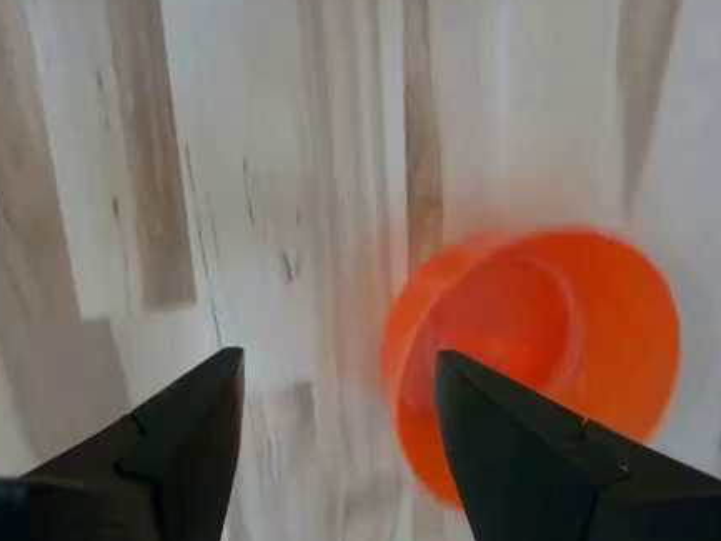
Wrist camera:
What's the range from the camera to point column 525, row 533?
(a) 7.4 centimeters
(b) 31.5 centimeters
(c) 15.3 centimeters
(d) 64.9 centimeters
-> (a)
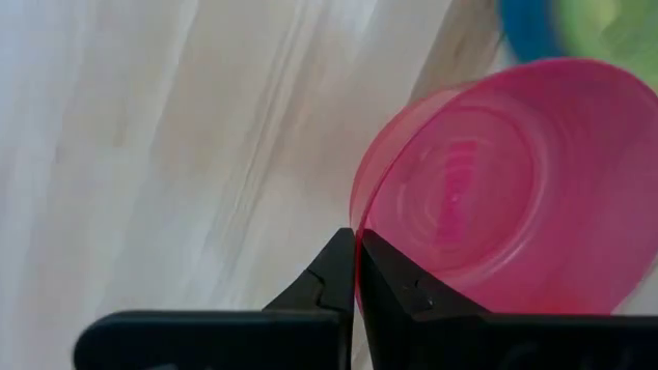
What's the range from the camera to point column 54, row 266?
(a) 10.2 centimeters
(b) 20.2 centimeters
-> (b)
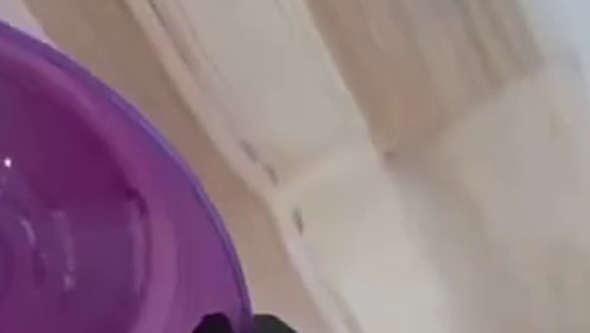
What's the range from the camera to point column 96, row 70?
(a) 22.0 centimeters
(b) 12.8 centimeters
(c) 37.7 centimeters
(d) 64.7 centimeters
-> (b)
